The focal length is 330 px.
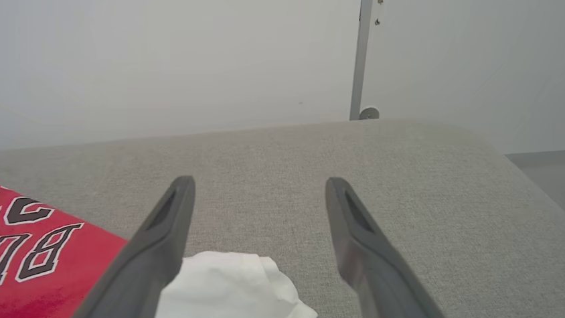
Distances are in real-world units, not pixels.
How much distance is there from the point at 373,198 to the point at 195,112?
390 millimetres

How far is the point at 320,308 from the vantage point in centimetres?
26.5

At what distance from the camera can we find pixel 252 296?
9.41 inches

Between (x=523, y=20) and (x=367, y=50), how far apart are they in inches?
12.27

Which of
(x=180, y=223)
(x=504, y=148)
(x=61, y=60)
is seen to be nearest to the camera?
(x=180, y=223)

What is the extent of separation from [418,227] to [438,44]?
48.6 cm

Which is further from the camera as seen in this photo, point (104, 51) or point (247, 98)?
point (247, 98)

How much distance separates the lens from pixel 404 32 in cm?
64.5

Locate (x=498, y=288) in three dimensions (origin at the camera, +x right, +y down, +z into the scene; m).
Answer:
(0.171, 0.102, 0.284)

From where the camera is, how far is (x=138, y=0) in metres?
0.485

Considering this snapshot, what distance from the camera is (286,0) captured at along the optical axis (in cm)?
52.3

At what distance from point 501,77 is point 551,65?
113mm

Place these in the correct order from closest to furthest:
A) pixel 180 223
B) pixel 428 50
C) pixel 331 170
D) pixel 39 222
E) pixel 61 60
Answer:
pixel 180 223, pixel 39 222, pixel 331 170, pixel 61 60, pixel 428 50

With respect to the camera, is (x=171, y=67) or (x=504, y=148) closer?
(x=171, y=67)

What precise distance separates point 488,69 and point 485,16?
0.121 m

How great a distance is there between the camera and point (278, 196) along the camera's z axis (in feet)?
1.161

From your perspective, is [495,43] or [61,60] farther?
[495,43]

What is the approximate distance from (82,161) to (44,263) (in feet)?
0.666

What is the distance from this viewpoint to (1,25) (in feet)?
1.532

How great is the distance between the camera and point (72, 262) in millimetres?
249

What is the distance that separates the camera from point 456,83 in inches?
28.71

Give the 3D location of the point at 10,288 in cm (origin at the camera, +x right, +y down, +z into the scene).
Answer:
(-19.2, 9.3, 22.5)

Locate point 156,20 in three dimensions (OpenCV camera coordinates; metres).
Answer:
(-0.205, -0.225, 0.508)
